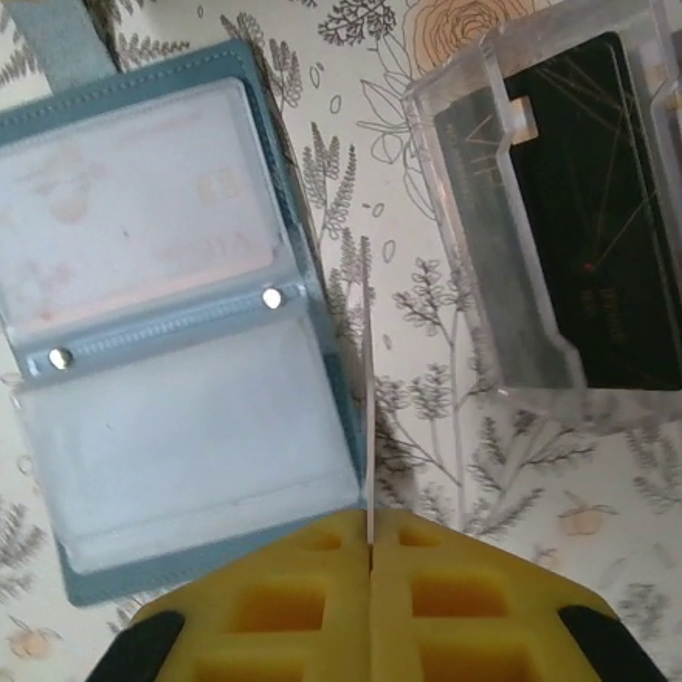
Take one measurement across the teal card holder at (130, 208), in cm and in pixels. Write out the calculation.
True size ≈ 10.3 cm
Edges: (18, 368), (320, 277)
Apparent size = √((320 - 18)² + (368 - 277)²) = 315 px
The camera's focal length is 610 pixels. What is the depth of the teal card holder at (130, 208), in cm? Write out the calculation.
Distance = focal length · true size / apparent size = 610 · 10.3 / 315 = 19.9 cm
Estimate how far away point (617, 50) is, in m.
0.134
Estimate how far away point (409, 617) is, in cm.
6.2
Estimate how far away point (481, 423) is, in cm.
20.1
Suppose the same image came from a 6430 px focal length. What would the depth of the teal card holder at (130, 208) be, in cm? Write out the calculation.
Distance = focal length · true size / apparent size = 6430 · 10.3 / 315 = 210.3 cm
